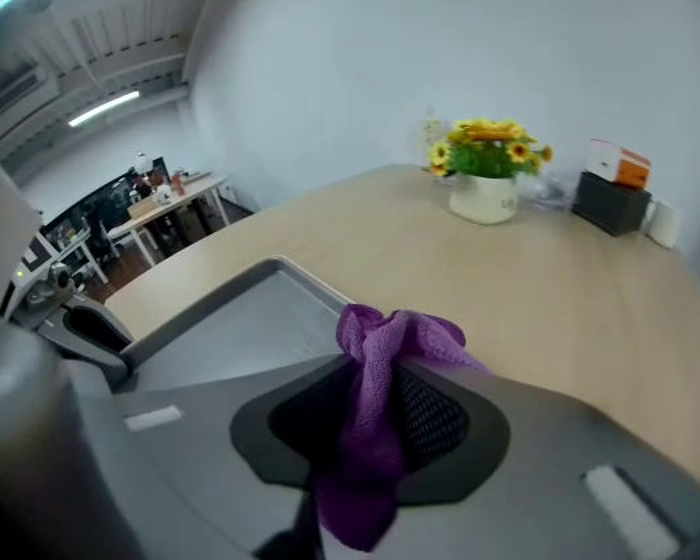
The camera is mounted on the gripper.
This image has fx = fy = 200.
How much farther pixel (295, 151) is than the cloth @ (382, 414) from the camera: 108.8 cm.
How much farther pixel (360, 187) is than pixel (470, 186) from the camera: 24.6 cm.
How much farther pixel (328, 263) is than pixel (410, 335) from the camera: 15.8 cm.
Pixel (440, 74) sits 40.6 cm from the camera.
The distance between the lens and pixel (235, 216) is 275.7 cm.
